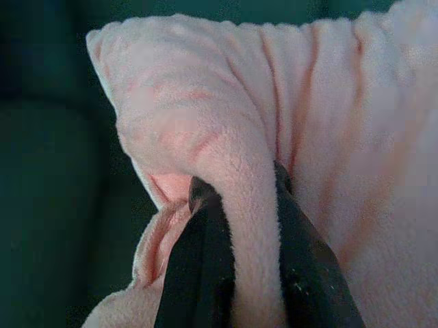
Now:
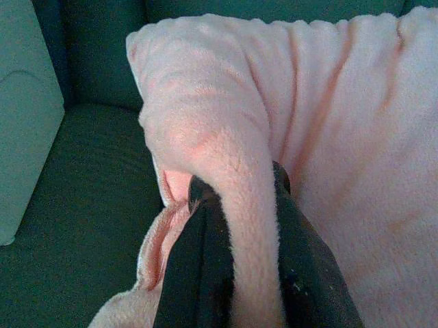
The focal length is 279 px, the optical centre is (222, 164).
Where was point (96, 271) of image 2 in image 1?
[36, 232]
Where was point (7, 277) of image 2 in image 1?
out of view
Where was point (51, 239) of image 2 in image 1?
out of view
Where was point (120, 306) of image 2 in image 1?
on the gripper
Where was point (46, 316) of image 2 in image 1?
out of view
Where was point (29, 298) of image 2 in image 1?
out of view
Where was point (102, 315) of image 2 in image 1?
on the gripper
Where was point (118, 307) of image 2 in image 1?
on the gripper
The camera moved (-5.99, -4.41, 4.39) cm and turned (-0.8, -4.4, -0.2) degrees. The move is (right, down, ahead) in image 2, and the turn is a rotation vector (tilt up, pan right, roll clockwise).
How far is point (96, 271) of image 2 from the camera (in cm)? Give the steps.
Same point in image 1: (36, 232)
Lens distortion: small
Without the rotation = (36, 232) rotated by (0.8, 4.4, 0.2) degrees = (66, 224)
Shift in y = 224 − 271 = -47 px
Pixels from centre = 224 − 164 = 60 px
Depth = (focal length × move down − pixels from centre × move ahead) / shift = (279 × (-4.41) − 60 × 4.39) / (-47) = (-1230.39 − 263.4) / (-47) = -1493.79 / (-47) = 31.8 cm
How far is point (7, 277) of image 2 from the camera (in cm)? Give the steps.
Same point in image 1: out of view, so can't triangulate
Depth by eye ≈ 28.2 cm
